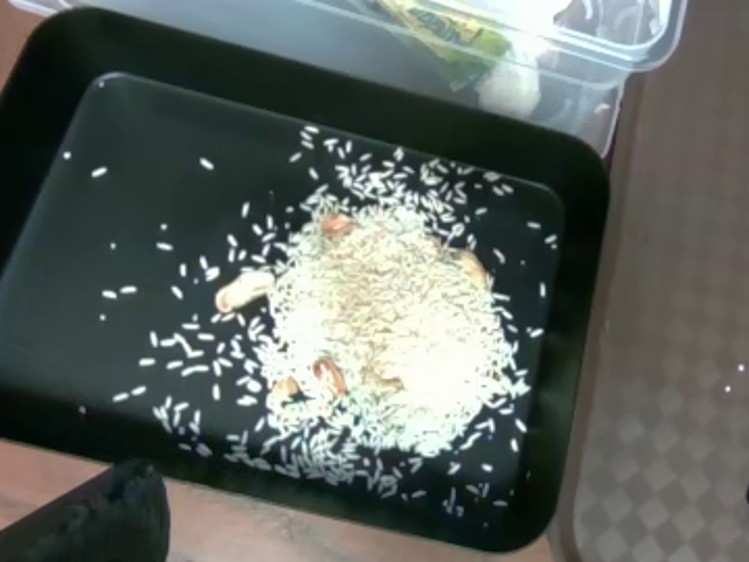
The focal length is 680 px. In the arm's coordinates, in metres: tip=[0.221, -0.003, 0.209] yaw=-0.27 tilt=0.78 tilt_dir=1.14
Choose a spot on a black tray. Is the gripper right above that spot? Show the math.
Black tray: pixel (13, 273)
Where the gripper would land: (375, 477)
Gap right in the picture: about -0.168 m
Gap up in the picture: about 0.086 m
Picture right, in the arm's axes = (cos(yaw), sin(yaw)) = (cos(-0.27), sin(-0.27)) = (0.964, -0.267)
Picture up, in the arm's axes = (-sin(yaw), cos(yaw)) = (0.267, 0.964)
Move = gap right * picture right + gap up * picture up = -0.168 * (0.964, -0.267) + 0.086 * (0.267, 0.964) = (-0.139, 0.128) m
New position = tip + move = (0.221, -0.003) + (-0.139, 0.128) = (0.082, 0.125) m
Distance to move = sqrt((-0.139)^2 + 0.128^2) = 0.189 m
Lined up (within 0.02 m)? 0.189 >= 0.02, so no
